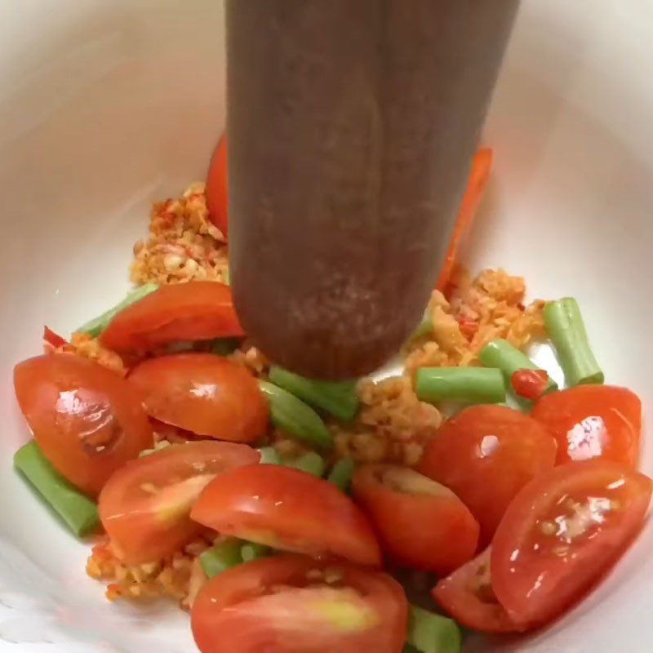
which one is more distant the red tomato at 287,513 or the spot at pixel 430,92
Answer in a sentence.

For the red tomato at 287,513 versus the spot at pixel 430,92, the deeper object is the red tomato at 287,513.

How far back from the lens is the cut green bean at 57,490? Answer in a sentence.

The distance from the camera to the cut green bean at 57,490 is 39.3 centimetres.

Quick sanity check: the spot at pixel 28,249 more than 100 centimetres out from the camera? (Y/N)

N.

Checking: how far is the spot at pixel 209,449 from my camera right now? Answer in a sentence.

The picture puts the spot at pixel 209,449 at a depth of 39.5 centimetres.

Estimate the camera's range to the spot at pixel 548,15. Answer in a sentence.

The picture puts the spot at pixel 548,15 at a depth of 41.6 centimetres.

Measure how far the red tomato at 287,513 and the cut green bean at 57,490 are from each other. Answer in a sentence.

A straight line from the red tomato at 287,513 to the cut green bean at 57,490 would be 7.3 centimetres long.

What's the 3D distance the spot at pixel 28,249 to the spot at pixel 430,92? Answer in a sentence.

The segment joining the spot at pixel 28,249 and the spot at pixel 430,92 has a length of 17.4 centimetres.

